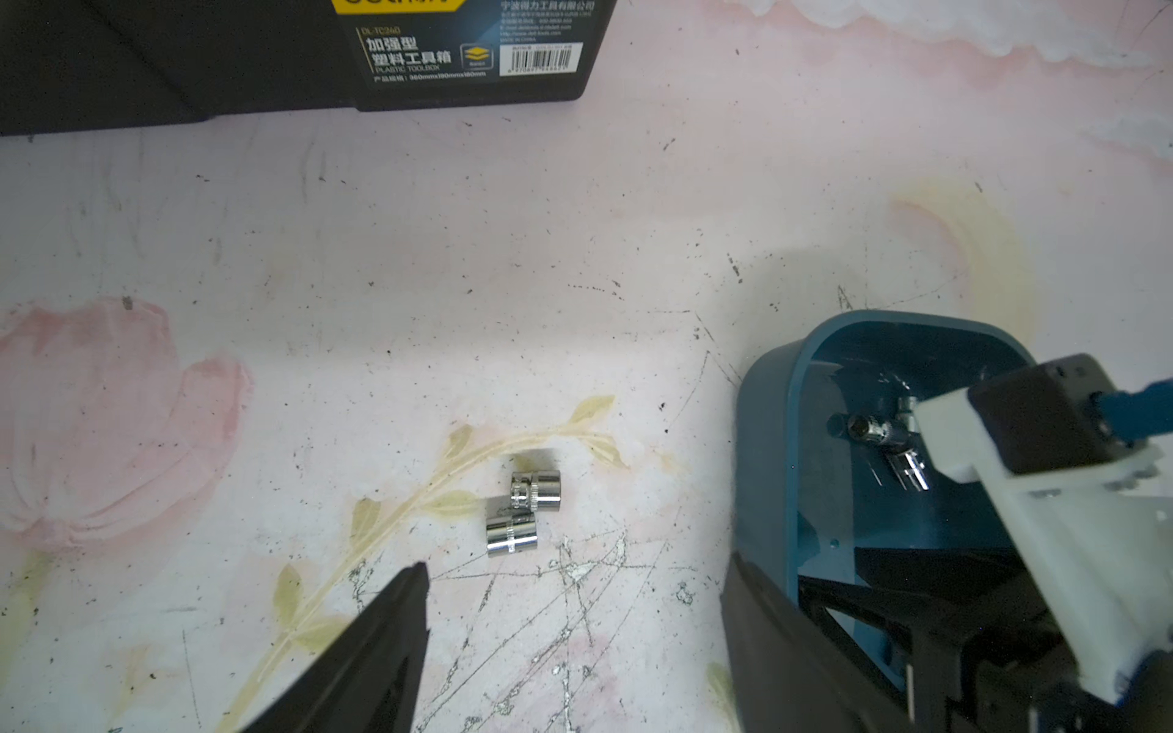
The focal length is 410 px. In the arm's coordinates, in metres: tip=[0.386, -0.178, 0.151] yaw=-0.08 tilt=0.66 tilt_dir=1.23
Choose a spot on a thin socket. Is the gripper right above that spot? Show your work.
Thin socket: at (535, 492)
Where the gripper would land: (533, 503)
Error right in the image ≈ 0.001 m
Error up in the image ≈ 0.005 m
Image right, in the arm's axes = (cos(yaw), sin(yaw)) = (cos(-0.08), sin(-0.08)) = (0.997, -0.080)
Image up, in the arm's axes = (-sin(yaw), cos(yaw)) = (0.080, 0.997)
Move = error right × image right + error up × image up = 0.001 × (0.997, -0.080) + 0.005 × (0.080, 0.997) = (0.001, 0.005) m
New position = tip + move = (0.386, -0.178) + (0.001, 0.005) = (0.387, -0.173) m
Distance to move = √(0.001² + 0.005²) = 0.005 m
Lined up (within 0.02 m)? 0.005 < 0.02, so yes
